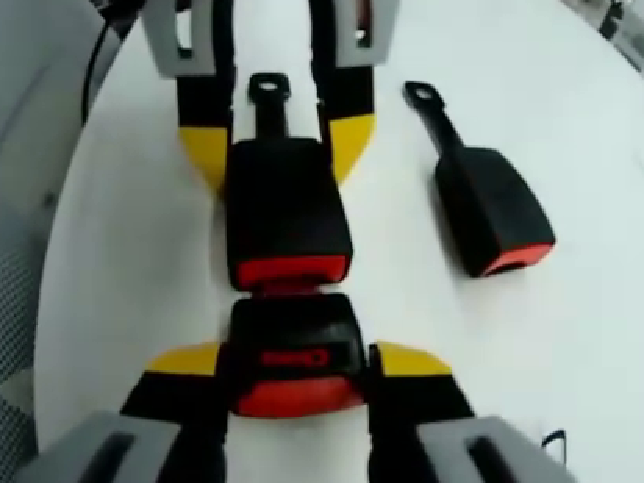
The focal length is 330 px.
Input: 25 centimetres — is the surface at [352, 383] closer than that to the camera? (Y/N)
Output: Y
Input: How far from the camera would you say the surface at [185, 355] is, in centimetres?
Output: Approximately 9.2 centimetres
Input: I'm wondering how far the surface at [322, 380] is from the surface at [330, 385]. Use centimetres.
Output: Approximately 0.4 centimetres
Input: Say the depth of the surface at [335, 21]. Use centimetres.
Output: Approximately 9.7 centimetres
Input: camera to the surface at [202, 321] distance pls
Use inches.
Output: Approximately 5.2 inches
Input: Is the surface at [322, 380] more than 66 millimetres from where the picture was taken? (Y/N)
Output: Y
